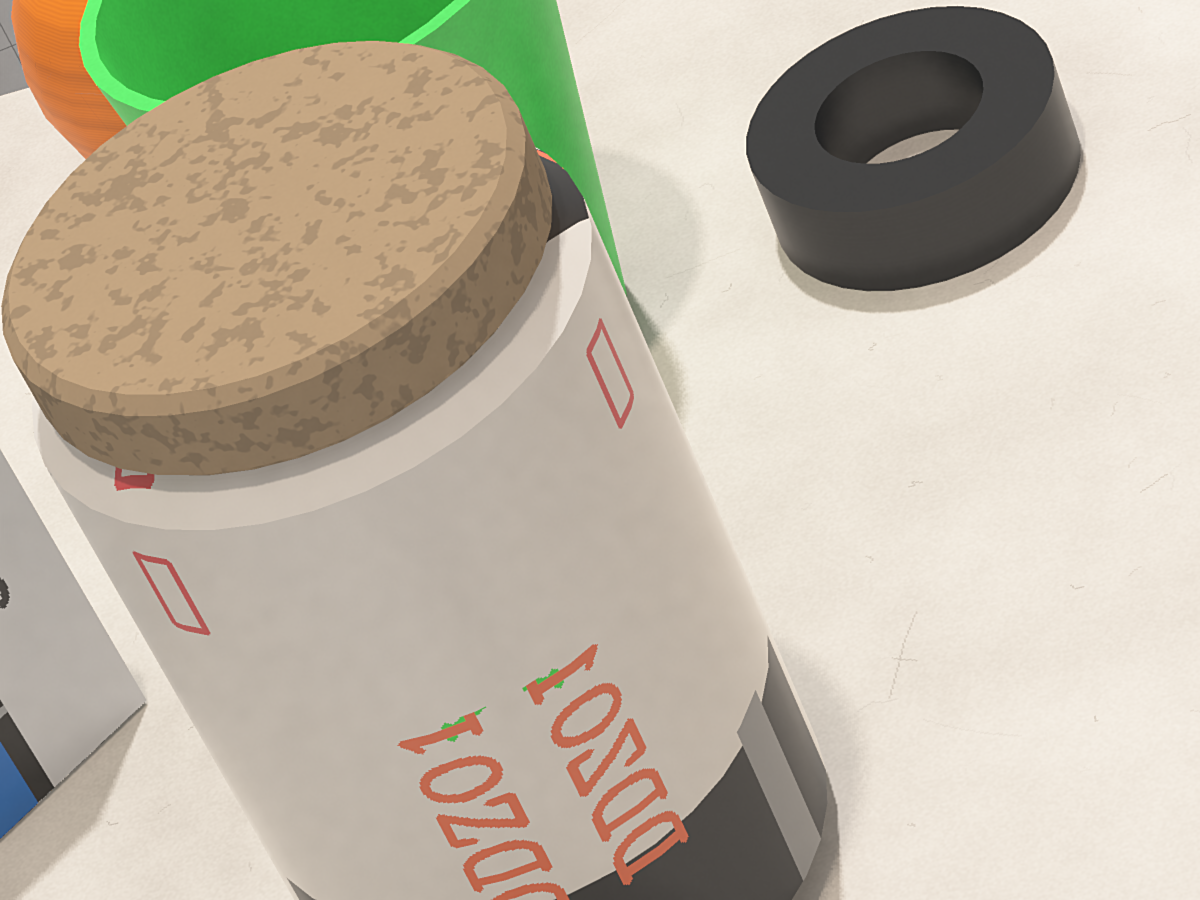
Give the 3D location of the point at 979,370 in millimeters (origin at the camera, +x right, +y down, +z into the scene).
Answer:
(66, -14, 690)

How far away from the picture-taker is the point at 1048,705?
24.60 inches

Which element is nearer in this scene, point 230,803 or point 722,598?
point 722,598

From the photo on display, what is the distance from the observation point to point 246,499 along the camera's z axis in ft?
1.733

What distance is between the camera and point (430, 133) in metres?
0.546

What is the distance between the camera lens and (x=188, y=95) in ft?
1.882

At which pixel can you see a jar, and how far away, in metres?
(407, 496), 0.528 metres

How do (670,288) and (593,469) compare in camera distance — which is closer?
(593,469)

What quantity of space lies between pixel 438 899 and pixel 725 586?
62 millimetres

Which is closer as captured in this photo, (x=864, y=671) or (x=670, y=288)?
(x=864, y=671)

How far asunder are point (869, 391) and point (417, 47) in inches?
6.26

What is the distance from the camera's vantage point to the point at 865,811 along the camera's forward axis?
621mm

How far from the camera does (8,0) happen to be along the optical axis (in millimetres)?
1124

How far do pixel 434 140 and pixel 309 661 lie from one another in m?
0.074

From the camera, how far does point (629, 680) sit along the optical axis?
563mm

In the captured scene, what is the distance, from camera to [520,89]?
0.679m

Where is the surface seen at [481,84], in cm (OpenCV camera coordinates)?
(-1.6, -5.1, 55.0)

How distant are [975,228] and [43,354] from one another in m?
0.222
